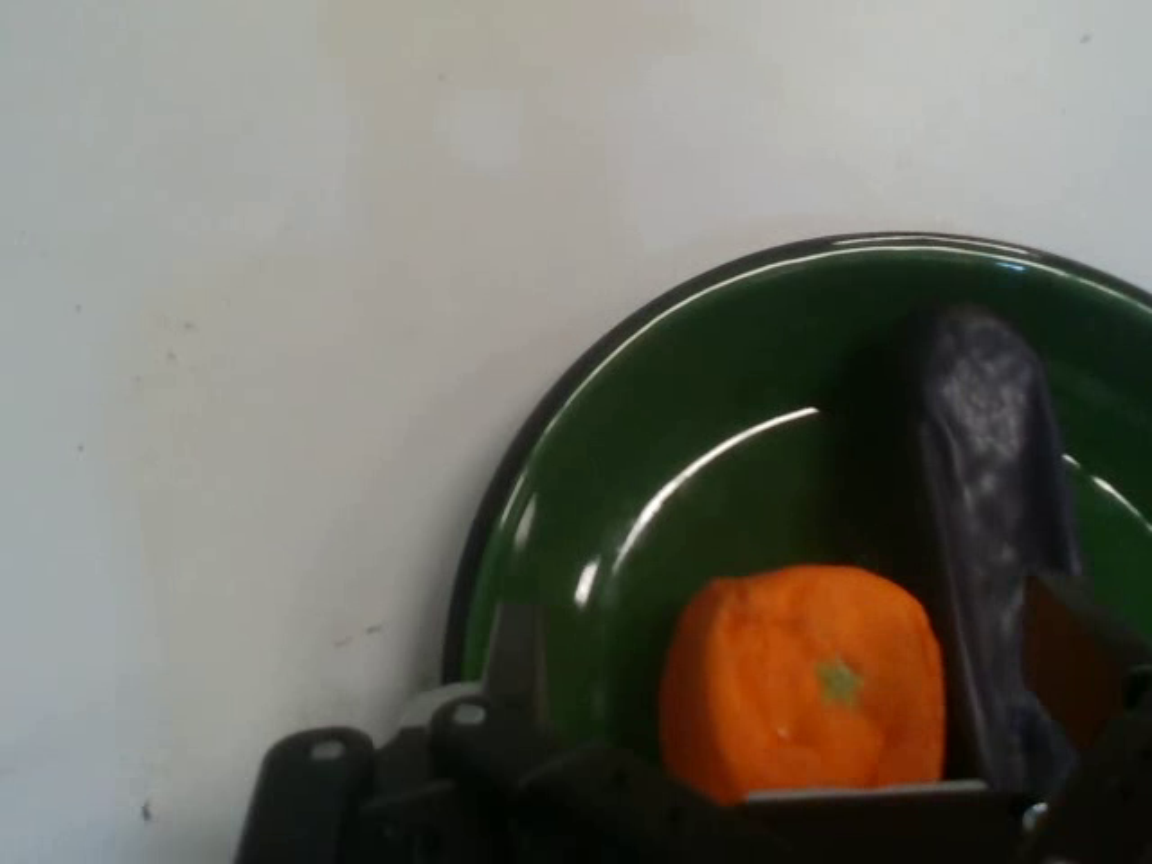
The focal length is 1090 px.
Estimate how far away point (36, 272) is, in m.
0.259
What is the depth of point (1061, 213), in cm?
28.6
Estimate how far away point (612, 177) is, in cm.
28.0
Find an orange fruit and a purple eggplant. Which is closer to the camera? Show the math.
Orange fruit: pixel (805, 681), depth ≈ 19.8 cm
Purple eggplant: pixel (987, 488), depth ≈ 22.4 cm
Depths: 19.8 < 22.4
Closer to the camera: orange fruit
